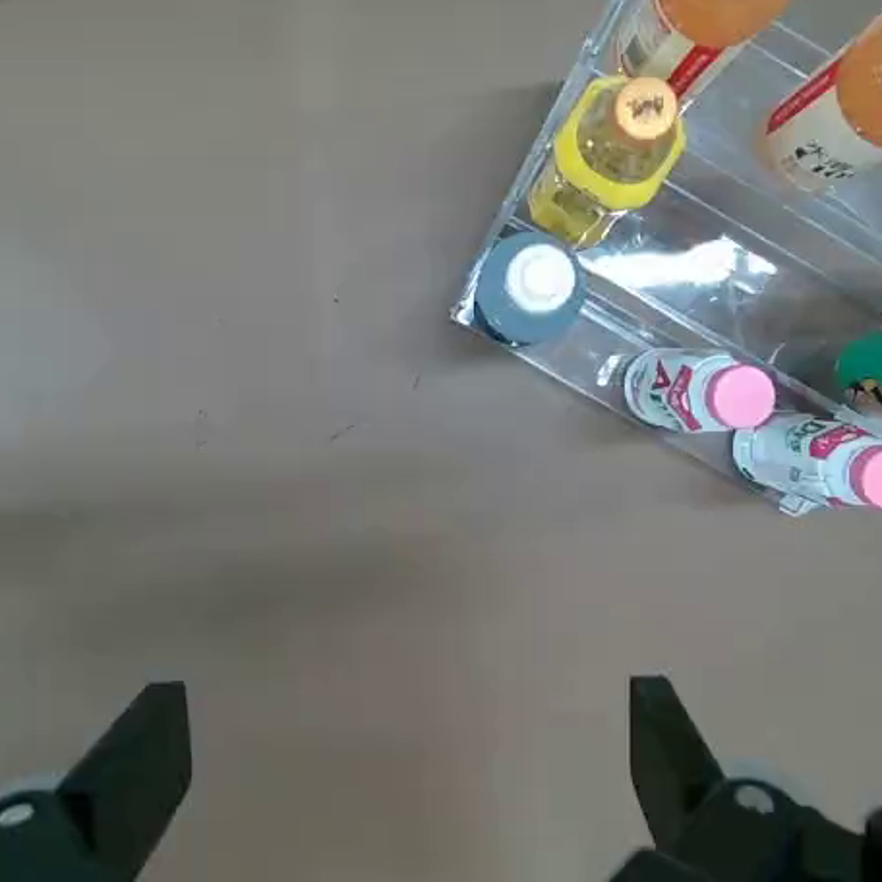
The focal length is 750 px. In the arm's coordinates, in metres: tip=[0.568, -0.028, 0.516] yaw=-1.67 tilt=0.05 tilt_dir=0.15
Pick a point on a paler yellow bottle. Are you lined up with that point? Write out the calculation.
Paler yellow bottle: pixel (619, 142)
Where the gripper would land: (457, 445)
Error right in the image ~ 0.082 m
Error up in the image ~ 0.171 m
Image right, in the arm's axes = (cos(yaw), sin(yaw)) = (cos(-1.67), sin(-1.67)) = (-0.099, -0.995)
Image up, in the arm's axes = (-sin(yaw), cos(yaw)) = (0.995, -0.099)
Move = error right * image right + error up * image up = 0.082 * (-0.099, -0.995) + 0.171 * (0.995, -0.099) = (0.162, -0.099) m
New position = tip + move = (0.568, -0.028) + (0.162, -0.099) = (0.730, -0.127) m
Length of the move = sqrt(0.162**2 + (-0.099)**2) = 0.190 m
Lined up (within 0.02 m)? 0.190 >= 0.02, so no
